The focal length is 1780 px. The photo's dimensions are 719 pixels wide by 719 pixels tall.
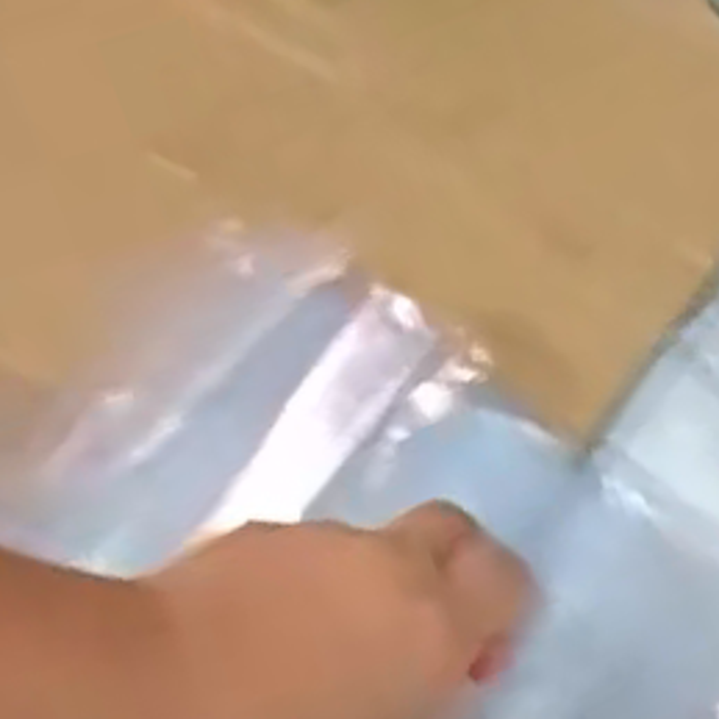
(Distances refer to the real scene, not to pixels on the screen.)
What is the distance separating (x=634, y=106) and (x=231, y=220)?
5.48 inches

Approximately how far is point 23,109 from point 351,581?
0.668ft

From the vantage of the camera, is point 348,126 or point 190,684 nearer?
point 190,684

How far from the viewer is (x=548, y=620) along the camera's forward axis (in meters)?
0.521

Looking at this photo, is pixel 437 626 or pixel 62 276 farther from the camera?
pixel 62 276

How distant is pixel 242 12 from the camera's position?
1.935 ft

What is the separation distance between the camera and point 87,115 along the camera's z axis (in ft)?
1.873

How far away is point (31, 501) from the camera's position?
53.2 cm

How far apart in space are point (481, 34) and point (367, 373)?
0.432 ft

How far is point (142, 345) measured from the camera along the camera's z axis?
0.550 metres

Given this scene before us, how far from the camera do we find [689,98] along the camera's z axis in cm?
58.9

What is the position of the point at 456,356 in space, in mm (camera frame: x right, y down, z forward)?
(29, -1, 539)

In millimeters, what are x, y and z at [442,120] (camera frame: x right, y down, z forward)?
(28, -78, 591)

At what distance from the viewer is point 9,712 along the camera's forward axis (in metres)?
0.414

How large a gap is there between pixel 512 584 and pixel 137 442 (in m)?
0.123

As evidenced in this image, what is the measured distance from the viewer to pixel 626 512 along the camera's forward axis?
52.7 cm

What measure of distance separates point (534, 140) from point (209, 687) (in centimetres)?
23.7

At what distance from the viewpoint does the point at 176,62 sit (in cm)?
58.0

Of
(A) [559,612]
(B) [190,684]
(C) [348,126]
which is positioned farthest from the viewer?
(C) [348,126]

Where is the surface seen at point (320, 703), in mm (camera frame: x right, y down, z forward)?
(-10, 86, 441)

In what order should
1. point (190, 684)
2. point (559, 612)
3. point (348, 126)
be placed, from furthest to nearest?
point (348, 126) > point (559, 612) > point (190, 684)

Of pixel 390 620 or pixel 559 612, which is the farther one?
pixel 559 612

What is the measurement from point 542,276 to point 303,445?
3.92 inches
